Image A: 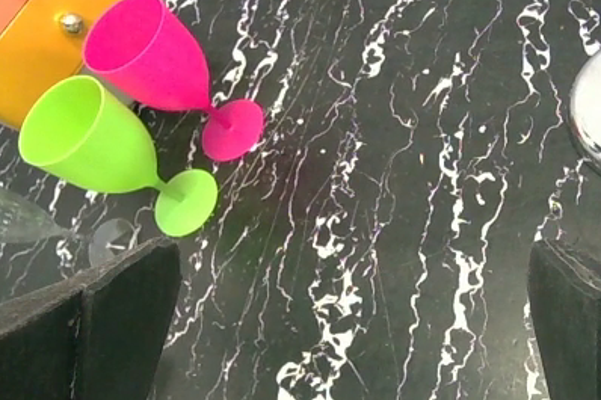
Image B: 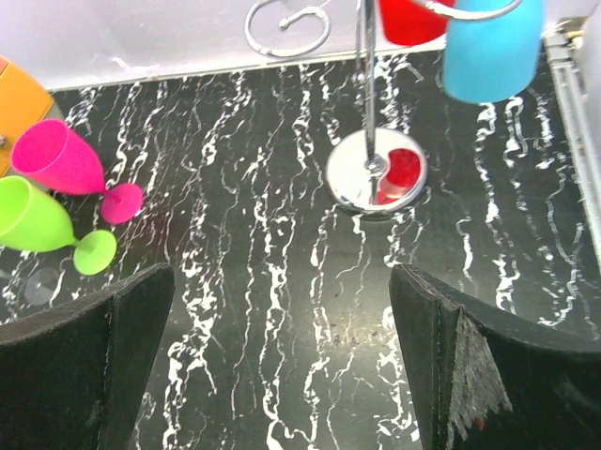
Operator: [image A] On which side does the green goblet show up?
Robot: left
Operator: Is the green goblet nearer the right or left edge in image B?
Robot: left
